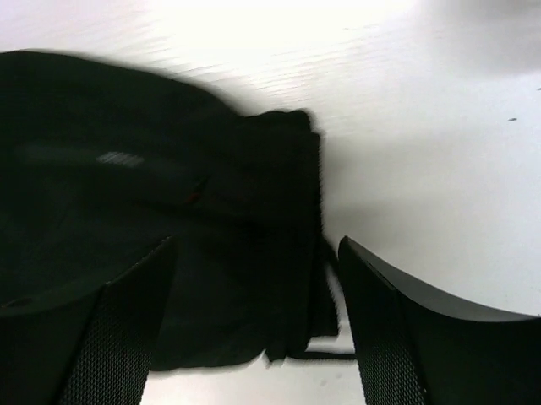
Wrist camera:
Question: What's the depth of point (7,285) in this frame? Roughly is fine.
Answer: Approx. 26 centimeters

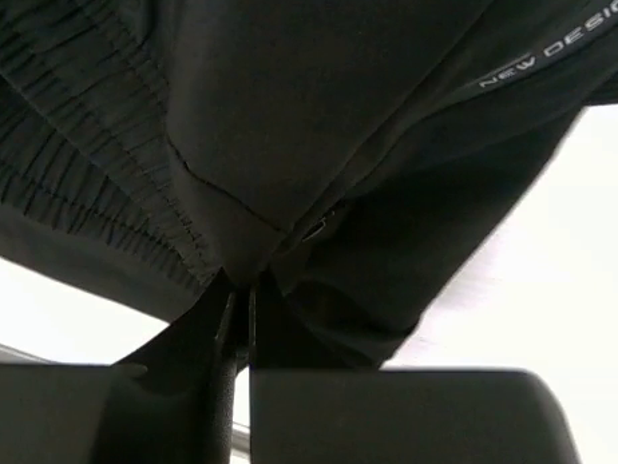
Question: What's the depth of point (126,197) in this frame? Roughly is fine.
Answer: Approx. 20 centimeters

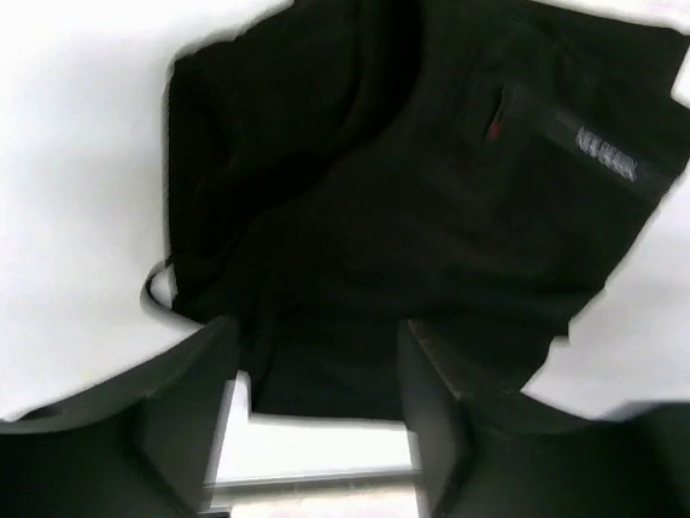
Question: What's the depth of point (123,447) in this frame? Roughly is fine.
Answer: Approx. 7 centimeters

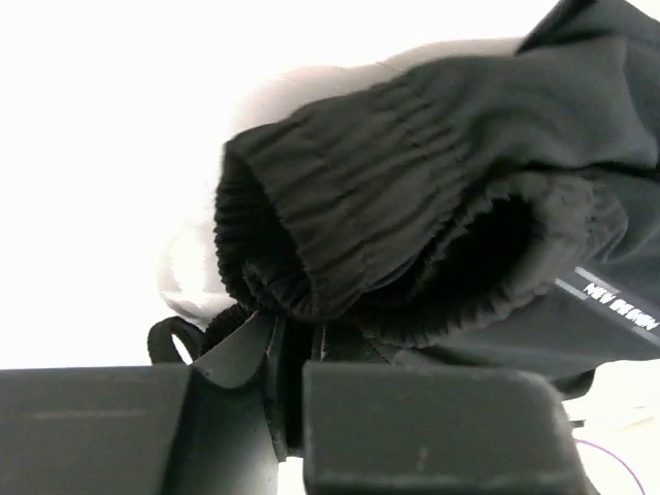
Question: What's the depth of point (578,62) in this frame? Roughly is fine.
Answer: Approx. 10 centimeters

